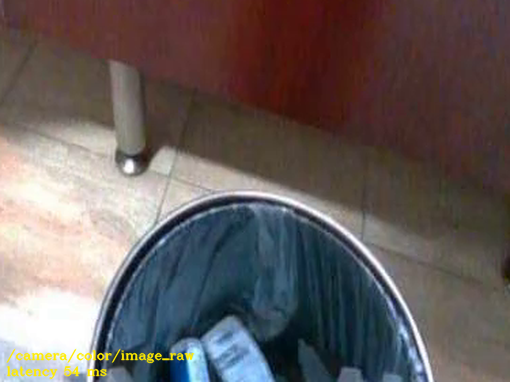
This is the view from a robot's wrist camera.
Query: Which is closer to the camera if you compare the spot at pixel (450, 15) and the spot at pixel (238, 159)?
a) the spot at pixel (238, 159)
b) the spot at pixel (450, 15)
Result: b
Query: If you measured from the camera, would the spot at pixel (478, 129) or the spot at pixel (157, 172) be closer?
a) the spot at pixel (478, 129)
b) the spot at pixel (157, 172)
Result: a
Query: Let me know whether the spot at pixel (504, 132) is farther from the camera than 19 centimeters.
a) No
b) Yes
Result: b
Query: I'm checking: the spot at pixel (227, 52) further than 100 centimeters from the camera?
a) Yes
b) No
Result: b
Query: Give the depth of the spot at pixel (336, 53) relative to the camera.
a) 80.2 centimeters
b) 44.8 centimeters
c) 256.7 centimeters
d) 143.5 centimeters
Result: b
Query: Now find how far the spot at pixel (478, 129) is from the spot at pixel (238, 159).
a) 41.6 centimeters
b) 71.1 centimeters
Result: a
